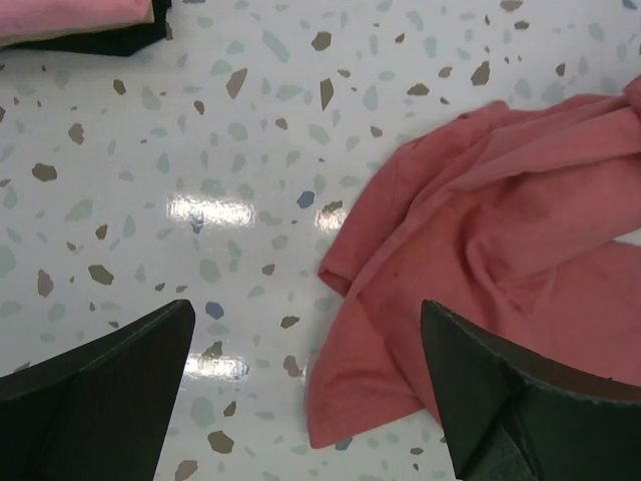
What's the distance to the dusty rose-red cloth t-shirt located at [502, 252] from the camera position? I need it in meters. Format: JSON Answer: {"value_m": 0.262}
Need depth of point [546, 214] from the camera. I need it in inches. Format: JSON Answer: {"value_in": 9.8}
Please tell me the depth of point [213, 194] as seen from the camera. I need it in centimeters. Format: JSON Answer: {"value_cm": 31.3}
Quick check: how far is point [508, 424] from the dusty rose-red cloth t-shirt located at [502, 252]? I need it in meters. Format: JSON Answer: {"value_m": 0.202}
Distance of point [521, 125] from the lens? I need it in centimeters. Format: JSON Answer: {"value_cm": 27.7}
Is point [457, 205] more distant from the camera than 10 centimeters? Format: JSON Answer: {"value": true}
